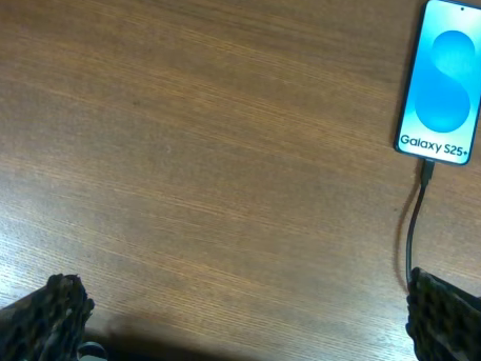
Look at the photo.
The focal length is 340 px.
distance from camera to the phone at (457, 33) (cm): 34
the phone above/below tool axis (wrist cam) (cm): up by 5
